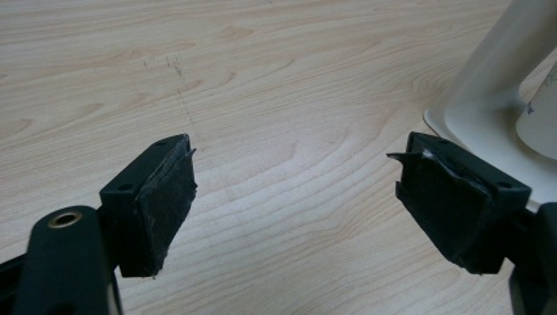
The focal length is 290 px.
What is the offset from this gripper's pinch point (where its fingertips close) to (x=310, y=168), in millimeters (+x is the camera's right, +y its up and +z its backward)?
(20, -13, -111)

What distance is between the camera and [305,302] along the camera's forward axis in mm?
164

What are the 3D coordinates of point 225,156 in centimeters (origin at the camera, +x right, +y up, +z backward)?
(-4.1, 0.1, -21.7)

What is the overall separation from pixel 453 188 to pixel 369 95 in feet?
0.69

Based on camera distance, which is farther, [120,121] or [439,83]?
[439,83]

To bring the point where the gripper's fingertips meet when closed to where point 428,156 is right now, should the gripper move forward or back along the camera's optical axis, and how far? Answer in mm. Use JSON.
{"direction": "back", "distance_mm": 18}

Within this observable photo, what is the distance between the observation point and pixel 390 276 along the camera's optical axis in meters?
0.18

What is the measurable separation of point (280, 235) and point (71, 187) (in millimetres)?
144

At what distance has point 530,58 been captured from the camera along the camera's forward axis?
0.739 ft

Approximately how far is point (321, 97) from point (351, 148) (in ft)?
0.20

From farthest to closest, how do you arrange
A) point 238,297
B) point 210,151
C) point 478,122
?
point 478,122
point 210,151
point 238,297

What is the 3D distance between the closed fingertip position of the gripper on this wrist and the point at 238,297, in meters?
0.10

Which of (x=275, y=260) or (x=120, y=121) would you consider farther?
(x=120, y=121)

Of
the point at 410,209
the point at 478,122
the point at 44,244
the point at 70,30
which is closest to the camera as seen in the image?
the point at 44,244

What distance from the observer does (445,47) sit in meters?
0.34

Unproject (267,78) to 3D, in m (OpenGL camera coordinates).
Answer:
(-0.011, 0.077, -0.274)

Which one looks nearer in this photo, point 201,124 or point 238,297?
point 238,297

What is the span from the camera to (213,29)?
1.022 ft

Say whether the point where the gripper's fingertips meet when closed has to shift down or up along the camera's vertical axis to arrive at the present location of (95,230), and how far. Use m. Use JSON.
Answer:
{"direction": "down", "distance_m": 0.021}

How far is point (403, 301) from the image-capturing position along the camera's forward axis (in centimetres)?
17.0

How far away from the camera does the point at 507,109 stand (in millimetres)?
262

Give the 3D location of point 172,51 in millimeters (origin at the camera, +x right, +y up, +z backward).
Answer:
(-106, 106, -283)

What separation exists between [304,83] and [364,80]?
0.208 feet

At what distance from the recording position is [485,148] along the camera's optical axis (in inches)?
9.16

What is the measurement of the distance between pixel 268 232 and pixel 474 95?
20.5 centimetres

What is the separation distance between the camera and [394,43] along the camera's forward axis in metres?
0.33
